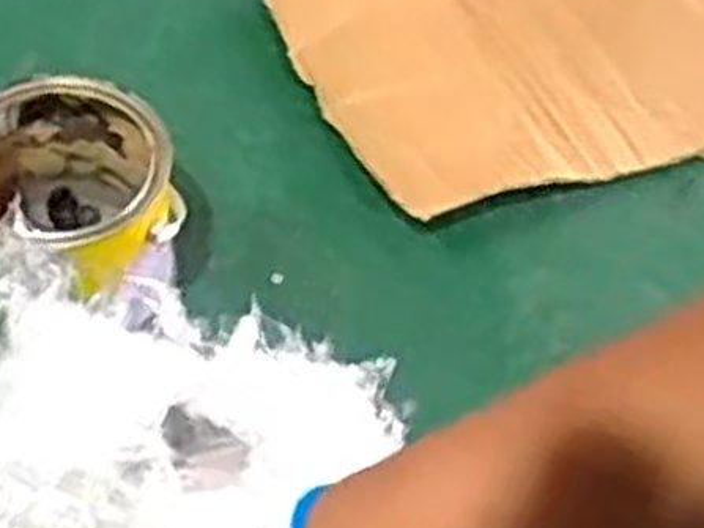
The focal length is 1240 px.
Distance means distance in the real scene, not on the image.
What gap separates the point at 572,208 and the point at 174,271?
352 millimetres

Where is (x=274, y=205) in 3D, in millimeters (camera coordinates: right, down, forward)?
(-64, -49, 1035)

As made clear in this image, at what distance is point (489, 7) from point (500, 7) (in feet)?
0.035

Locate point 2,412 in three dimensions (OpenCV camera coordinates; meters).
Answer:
(-0.166, 0.070, 0.587)

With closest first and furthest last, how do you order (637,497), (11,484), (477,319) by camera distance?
(637,497) < (11,484) < (477,319)

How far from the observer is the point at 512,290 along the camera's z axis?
1018 mm

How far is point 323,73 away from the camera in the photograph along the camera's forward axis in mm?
1137

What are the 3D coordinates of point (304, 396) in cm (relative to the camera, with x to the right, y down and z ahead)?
(-2.3, 6.5, 60.5)

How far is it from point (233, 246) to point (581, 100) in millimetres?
364

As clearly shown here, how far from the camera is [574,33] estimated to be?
46.28 inches

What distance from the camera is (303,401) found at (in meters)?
0.603

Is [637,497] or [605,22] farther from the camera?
[605,22]

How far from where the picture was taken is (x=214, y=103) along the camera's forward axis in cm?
109.6

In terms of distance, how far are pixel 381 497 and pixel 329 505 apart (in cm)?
2.2

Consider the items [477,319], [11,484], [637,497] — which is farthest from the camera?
[477,319]

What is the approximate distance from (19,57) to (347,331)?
37.9 cm

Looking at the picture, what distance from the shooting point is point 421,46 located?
1153mm

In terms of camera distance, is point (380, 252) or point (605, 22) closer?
point (380, 252)

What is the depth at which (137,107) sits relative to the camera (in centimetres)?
92.2

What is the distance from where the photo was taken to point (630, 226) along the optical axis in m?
1.088

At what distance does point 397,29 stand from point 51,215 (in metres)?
0.372

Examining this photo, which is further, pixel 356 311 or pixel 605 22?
pixel 605 22

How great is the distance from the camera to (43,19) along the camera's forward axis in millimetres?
1100
